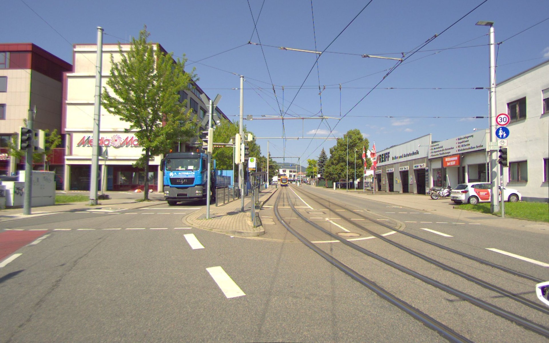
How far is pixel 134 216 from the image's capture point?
10.7 m

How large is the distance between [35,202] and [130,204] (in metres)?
3.99

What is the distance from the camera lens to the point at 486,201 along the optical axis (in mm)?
16595

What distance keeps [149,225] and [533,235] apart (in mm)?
11794

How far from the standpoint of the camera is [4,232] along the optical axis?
7344mm

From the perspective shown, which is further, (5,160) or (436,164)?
(5,160)

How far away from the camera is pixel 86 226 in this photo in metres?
8.34

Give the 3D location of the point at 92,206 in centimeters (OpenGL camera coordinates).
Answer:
(-876, -152, -1339)

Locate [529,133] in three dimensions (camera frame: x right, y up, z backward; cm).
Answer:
(1700, 261, -1893)

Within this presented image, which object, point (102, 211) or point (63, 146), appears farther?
point (63, 146)

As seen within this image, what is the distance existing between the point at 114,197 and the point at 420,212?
764 inches

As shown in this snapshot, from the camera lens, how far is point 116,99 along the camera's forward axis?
16818 millimetres

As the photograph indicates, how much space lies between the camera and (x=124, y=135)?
3630cm

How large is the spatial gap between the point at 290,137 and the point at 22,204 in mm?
16869

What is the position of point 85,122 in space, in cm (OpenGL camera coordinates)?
(-2496, 639, -3674)

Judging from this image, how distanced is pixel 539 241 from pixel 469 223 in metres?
3.36

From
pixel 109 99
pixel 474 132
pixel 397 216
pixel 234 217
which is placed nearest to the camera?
pixel 234 217

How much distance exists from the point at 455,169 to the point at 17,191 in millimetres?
33850

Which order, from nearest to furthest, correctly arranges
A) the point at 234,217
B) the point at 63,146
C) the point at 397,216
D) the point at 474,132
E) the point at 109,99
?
the point at 234,217, the point at 397,216, the point at 109,99, the point at 474,132, the point at 63,146

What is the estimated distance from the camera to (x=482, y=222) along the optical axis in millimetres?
11238

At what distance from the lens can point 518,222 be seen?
11.2 m

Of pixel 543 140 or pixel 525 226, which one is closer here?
pixel 525 226

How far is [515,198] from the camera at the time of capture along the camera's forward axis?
57.5 feet
